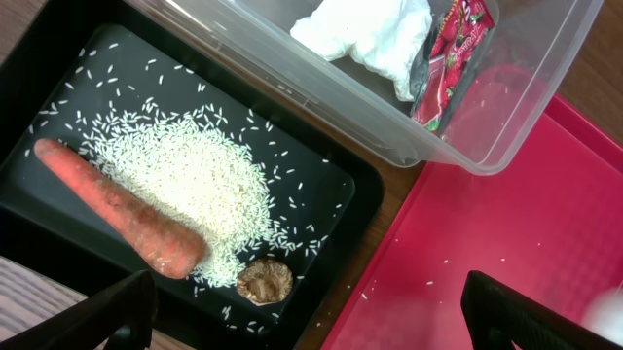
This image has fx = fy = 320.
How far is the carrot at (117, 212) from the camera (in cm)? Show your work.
Actual size ≈ 13.0 cm
Edge pixels: (46, 166), (195, 264)
Size in pixels = √((195 − 46)² + (264 − 166)²) = 178 px
Distance = focal length × actual size / size in pixels = 320 × 13.0 / 178 = 23.4 cm
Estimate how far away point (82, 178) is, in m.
0.225
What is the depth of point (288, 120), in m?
0.254
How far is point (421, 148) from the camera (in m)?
0.219
